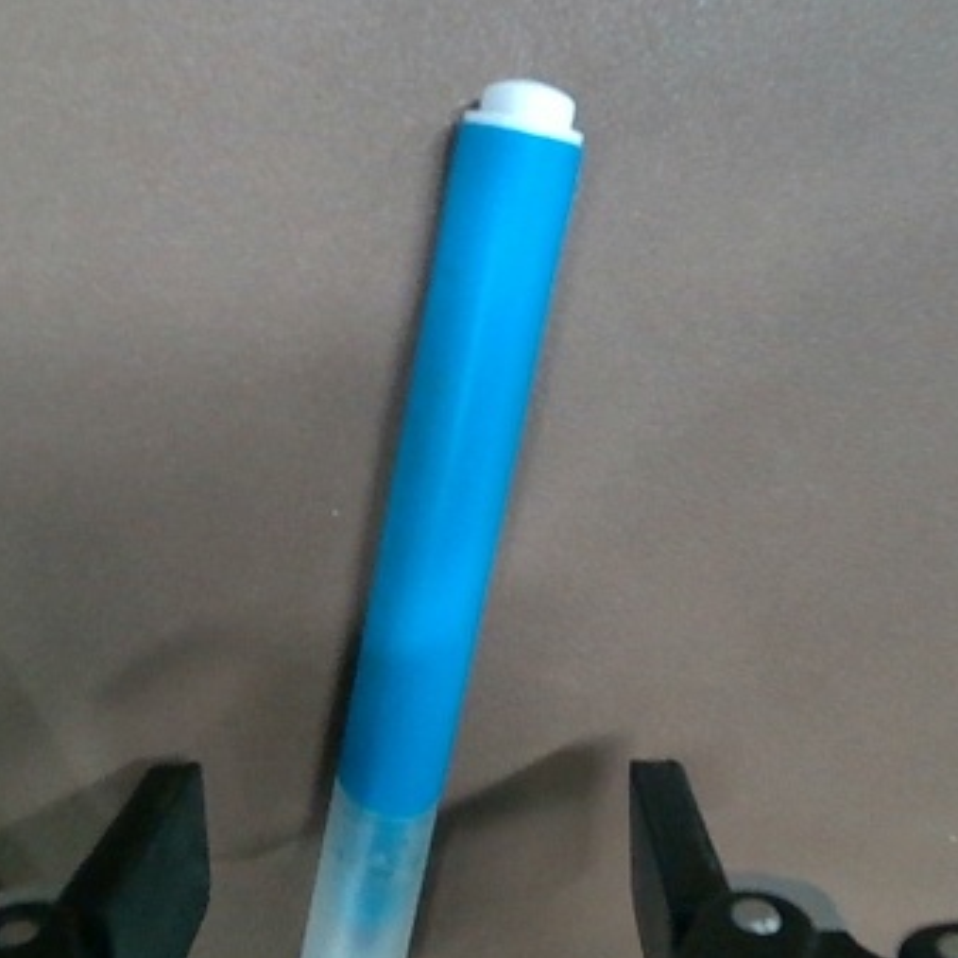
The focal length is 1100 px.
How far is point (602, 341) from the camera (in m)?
0.153
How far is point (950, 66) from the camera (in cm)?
15.0
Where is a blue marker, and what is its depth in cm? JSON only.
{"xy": [517, 157], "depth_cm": 13.2}
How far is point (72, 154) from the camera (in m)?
0.139
